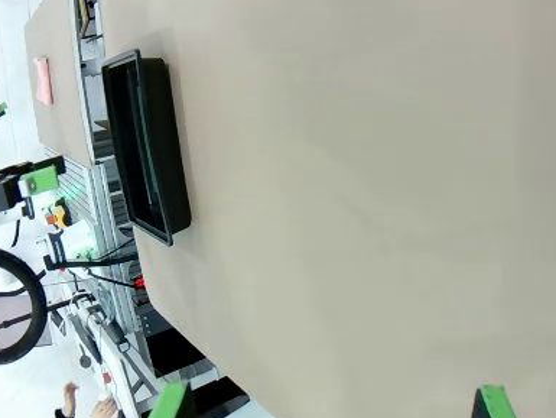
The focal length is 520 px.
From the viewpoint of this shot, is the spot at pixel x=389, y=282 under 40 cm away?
yep
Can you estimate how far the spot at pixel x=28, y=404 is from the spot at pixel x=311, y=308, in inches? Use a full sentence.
The spot at pixel x=311, y=308 and the spot at pixel x=28, y=404 are 109.5 in apart.
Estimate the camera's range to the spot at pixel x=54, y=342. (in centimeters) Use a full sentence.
Looking through the camera, the spot at pixel x=54, y=342 is about 265.8 cm away.
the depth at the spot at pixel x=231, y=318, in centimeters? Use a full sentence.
Along the camera's viewing axis, the spot at pixel x=231, y=318 is 48.8 cm out.
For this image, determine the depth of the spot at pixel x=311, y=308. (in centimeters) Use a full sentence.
Relative to the camera, the spot at pixel x=311, y=308 sits at a depth of 36.2 cm.
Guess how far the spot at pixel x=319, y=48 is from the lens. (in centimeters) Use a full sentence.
The range from the camera to the spot at pixel x=319, y=48 is 28.8 cm.
